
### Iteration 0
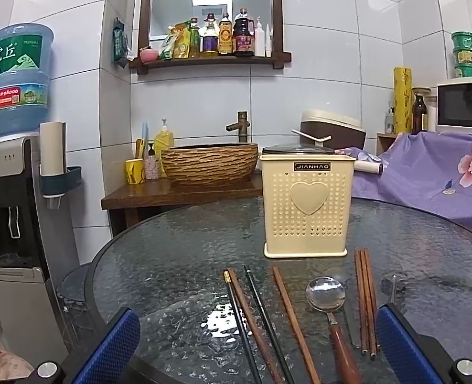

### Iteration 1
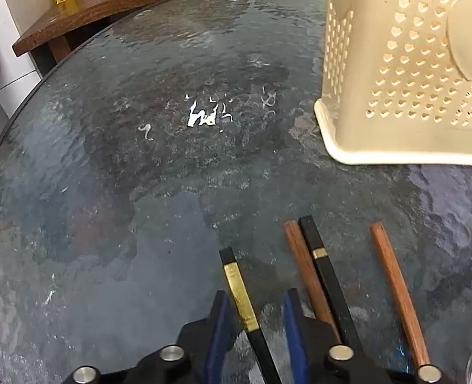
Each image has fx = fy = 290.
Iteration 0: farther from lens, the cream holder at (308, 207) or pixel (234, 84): Pixel (234, 84)
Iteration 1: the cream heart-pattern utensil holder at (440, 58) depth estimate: 101mm
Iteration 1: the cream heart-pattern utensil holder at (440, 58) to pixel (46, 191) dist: 252mm
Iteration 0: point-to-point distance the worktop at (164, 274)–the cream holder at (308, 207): 237mm
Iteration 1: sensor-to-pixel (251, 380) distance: 106mm
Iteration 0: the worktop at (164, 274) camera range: 412mm
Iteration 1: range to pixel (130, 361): 114mm
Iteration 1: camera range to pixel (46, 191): 182mm
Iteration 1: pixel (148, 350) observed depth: 117mm
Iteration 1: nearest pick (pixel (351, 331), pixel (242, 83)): Pixel (351, 331)
